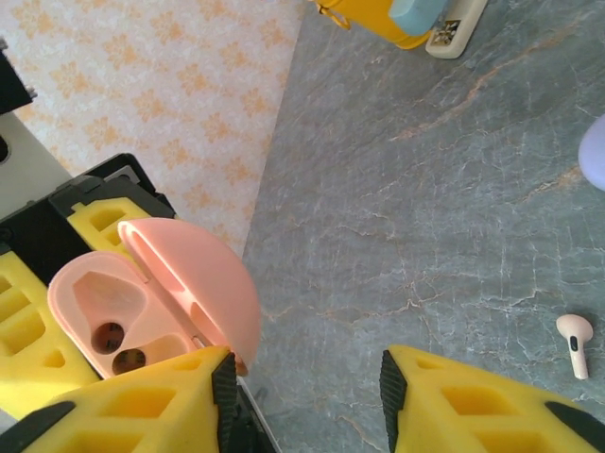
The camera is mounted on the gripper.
> Depth comparison between the point at (x=203, y=43) and the point at (x=449, y=110): which is farther?
Looks like the point at (x=203, y=43).
> So how far away from us is the point at (x=185, y=242) in this picture? A rough figure will do.
Roughly 89 millimetres.
> Distance of the point at (x=116, y=228) from the lens? A rough figure will do.
I'd say 123 millimetres.
> How much farther from the camera is the point at (x=290, y=178) than the point at (x=179, y=385)? A rough figure will do.
The point at (x=290, y=178) is farther by 516 millimetres.
